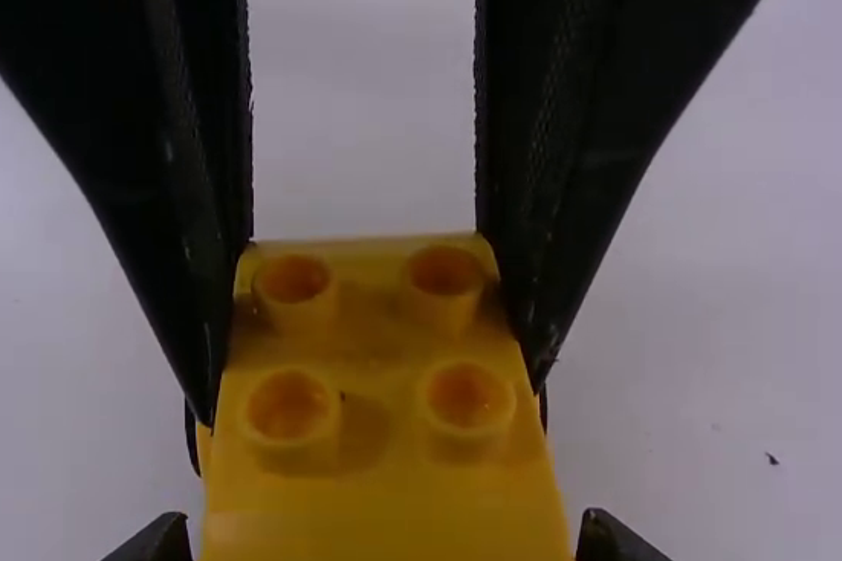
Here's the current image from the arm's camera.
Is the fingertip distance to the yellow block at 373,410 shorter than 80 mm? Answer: yes
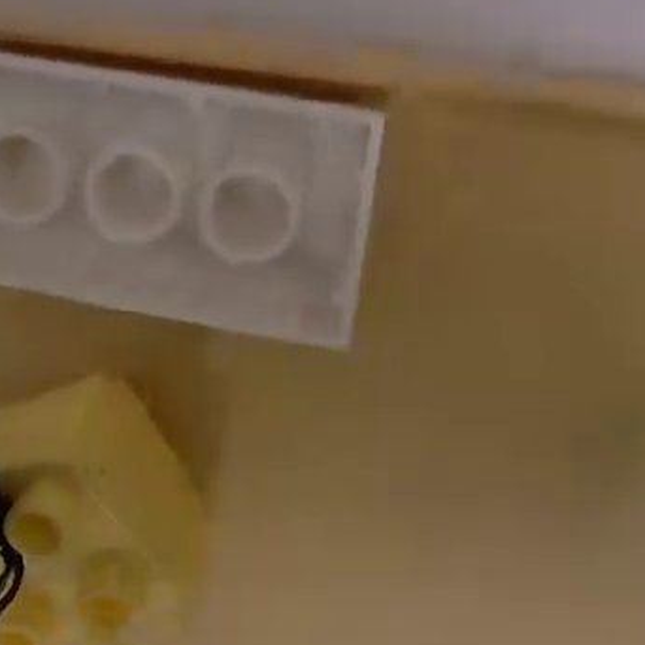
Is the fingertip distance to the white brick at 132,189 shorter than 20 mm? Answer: no
